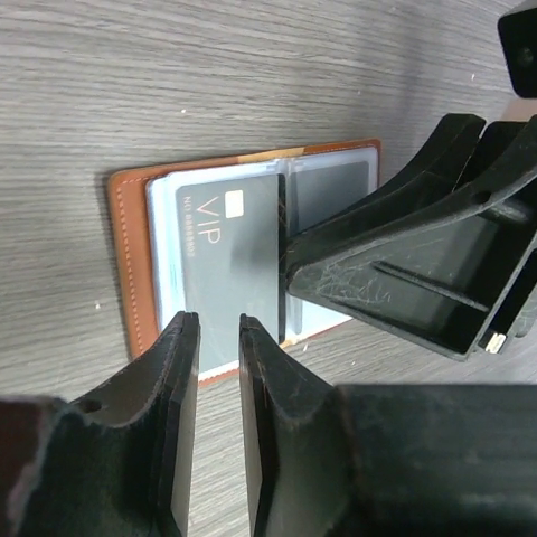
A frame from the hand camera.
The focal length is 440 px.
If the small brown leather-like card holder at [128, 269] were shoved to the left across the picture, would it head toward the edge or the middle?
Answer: The edge.
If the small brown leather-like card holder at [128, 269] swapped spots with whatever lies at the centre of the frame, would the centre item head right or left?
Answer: Left.
